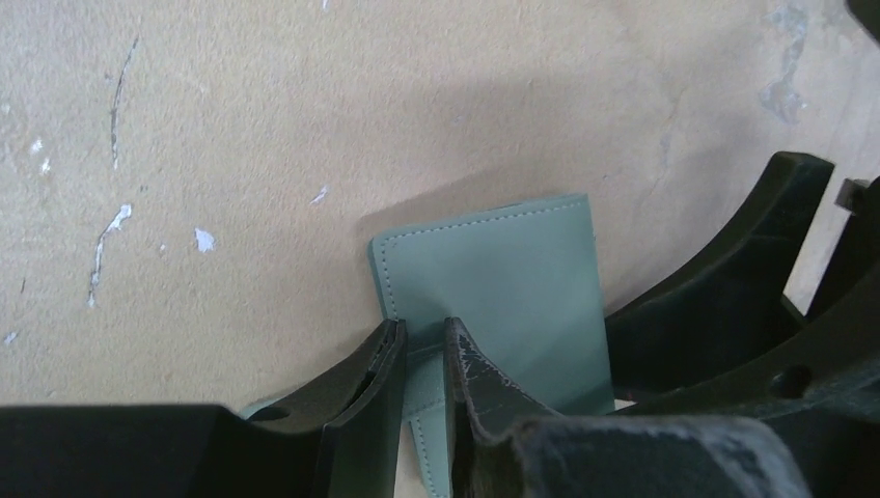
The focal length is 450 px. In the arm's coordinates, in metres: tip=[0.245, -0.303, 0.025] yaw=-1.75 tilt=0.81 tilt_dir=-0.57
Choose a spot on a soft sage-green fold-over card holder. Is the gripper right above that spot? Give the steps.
Soft sage-green fold-over card holder: pixel (496, 269)
Going straight down, the gripper lands at: (422, 328)
Offset right in the picture ≈ 0.024 m
Offset up in the picture ≈ 0.020 m
Picture right, in the arm's axes = (cos(yaw), sin(yaw)) = (cos(-1.75), sin(-1.75)) = (-0.178, -0.984)
Picture up, in the arm's axes = (-sin(yaw), cos(yaw)) = (0.984, -0.178)
Move = offset right × picture right + offset up × picture up = 0.024 × (-0.178, -0.984) + 0.020 × (0.984, -0.178) = (0.015, -0.027) m
Target = tip + move = (0.245, -0.303) + (0.015, -0.027) = (0.260, -0.330) m
Distance to move = √(0.015² + (-0.027)²) = 0.031 m
Lined up (within 0.02 m)? 0.031 ≥ 0.02, so no
